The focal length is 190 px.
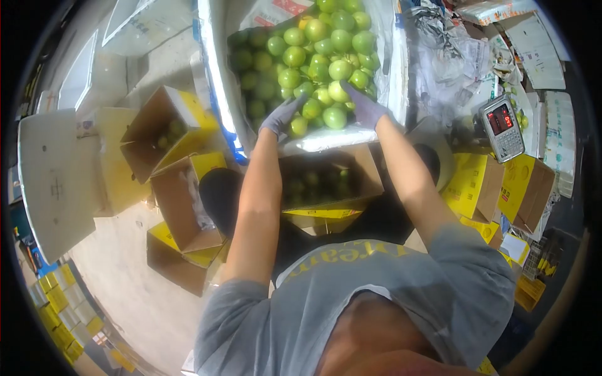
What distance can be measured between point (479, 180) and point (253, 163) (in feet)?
2.639

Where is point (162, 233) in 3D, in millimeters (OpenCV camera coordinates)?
(-484, 172, 523)

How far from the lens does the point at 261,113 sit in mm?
516

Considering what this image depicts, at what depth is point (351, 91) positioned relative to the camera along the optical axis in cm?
41.1

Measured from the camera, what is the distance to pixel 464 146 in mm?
742

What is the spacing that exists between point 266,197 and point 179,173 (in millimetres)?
510

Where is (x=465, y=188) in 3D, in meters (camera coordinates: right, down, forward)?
(0.685, 0.016, 0.589)

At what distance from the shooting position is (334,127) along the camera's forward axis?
47.7cm

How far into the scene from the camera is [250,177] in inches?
13.78

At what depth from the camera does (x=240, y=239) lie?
267 millimetres

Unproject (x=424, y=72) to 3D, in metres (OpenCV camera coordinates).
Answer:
(0.534, -0.492, 0.609)

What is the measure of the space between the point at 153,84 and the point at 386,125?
98.3cm

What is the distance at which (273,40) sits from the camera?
0.401 meters

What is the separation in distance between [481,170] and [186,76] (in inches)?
50.68

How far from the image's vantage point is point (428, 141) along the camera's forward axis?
620mm

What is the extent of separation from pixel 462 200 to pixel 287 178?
726 mm

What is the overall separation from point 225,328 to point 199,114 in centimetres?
70.6

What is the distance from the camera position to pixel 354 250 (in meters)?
0.259
